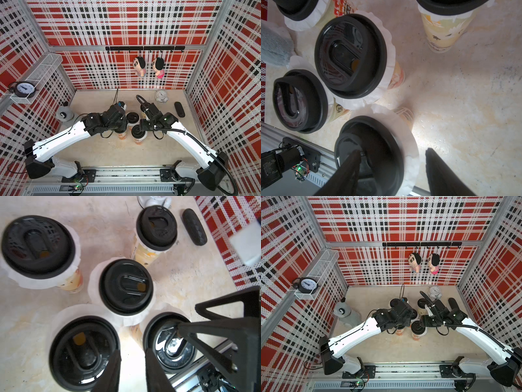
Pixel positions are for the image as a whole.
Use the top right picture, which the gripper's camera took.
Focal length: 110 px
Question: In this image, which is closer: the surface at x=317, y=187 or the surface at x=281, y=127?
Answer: The surface at x=317, y=187

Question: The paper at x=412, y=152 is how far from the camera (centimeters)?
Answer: About 11.7 centimetres

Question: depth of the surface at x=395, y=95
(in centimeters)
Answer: About 29.9 centimetres

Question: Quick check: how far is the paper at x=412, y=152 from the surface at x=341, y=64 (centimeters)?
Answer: About 11.7 centimetres

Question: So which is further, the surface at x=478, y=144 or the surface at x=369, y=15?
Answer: The surface at x=478, y=144

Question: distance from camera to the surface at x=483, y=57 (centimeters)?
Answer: About 23.2 centimetres

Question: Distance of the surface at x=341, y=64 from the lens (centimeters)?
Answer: About 12.0 centimetres

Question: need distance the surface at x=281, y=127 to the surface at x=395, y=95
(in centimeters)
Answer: About 52.5 centimetres

